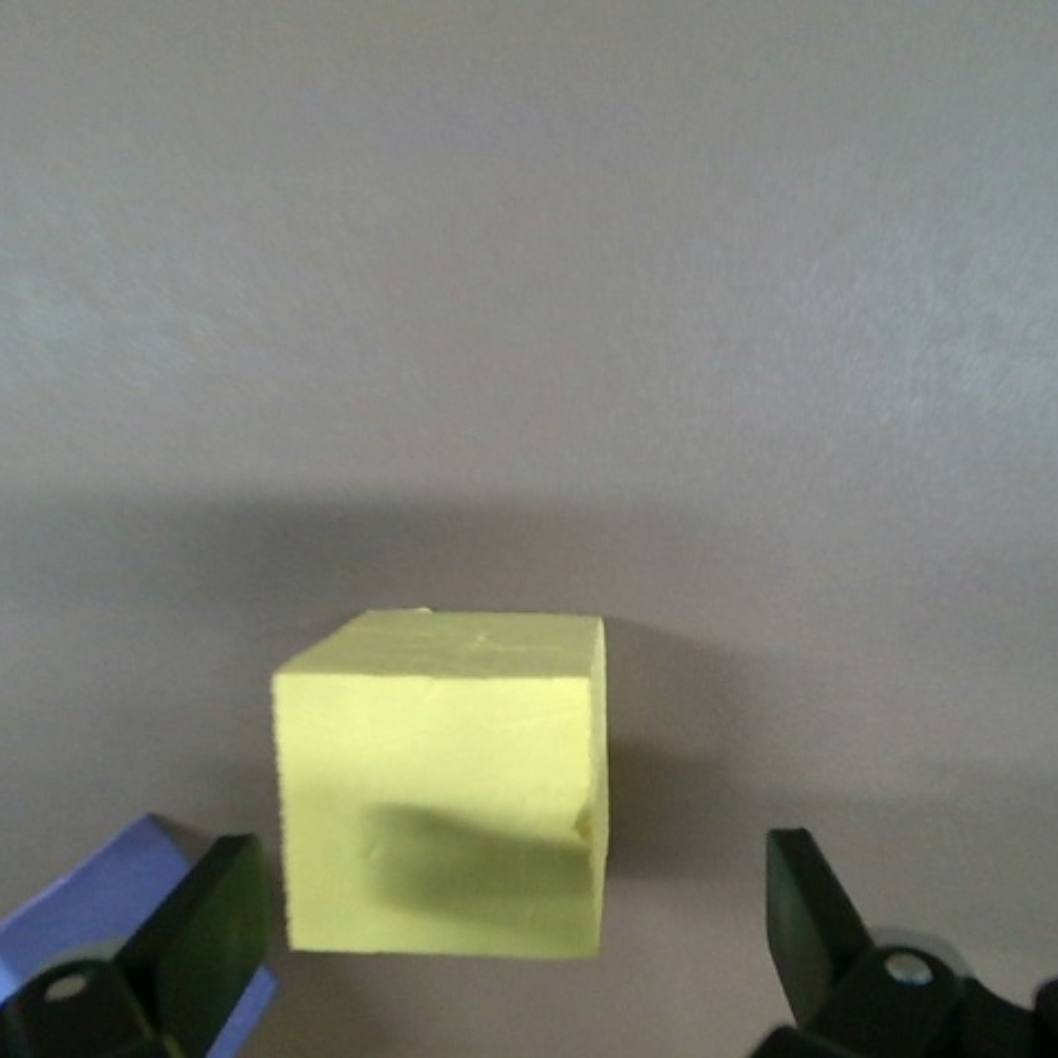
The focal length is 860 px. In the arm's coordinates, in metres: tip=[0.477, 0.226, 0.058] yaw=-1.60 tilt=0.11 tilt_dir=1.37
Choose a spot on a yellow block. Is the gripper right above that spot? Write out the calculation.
Yellow block: pixel (441, 781)
Spot straight below the gripper: (518, 839)
Gap right in the image ≈ -0.014 m
Gap up in the image ≈ 0.011 m
Image right, in the arm's axes = (cos(yaw), sin(yaw)) = (cos(-1.60), sin(-1.60)) = (-0.029, -1.000)
Image up, in the arm's axes = (-sin(yaw), cos(yaw)) = (1.000, -0.029)
Move = gap right × image right + gap up × image up = -0.014 × (-0.029, -1.000) + 0.011 × (1.000, -0.029) = (0.011, 0.014) m
Target = tip + move = (0.477, 0.226) + (0.011, 0.014) = (0.488, 0.240) m
Length of the move = √(0.011² + 0.014²) = 0.018 m
Lined up (within 0.02 m)? 0.018 < 0.02, so yes
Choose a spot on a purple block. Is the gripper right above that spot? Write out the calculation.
Purple block: pixel (109, 904)
Spot straight below the gripper: (518, 839)
Gap right in the image ≈ -0.108 m
Gap up in the image ≈ -0.036 m
Image right, in the arm's axes = (cos(yaw), sin(yaw)) = (cos(-1.60), sin(-1.60)) = (-0.029, -1.000)
Image up, in the arm's axes = (-sin(yaw), cos(yaw)) = (1.000, -0.029)
Move = gap right × image right + gap up × image up = -0.108 × (-0.029, -1.000) + (-0.036) × (1.000, -0.029) = (-0.033, 0.109) m
Target = tip + move = (0.477, 0.226) + (-0.033, 0.109) = (0.444, 0.335) m
Length of the move = √((-0.033)² + 0.109²) = 0.114 m
Lined up (within 0.02 m)? 0.114 ≥ 0.02, so no
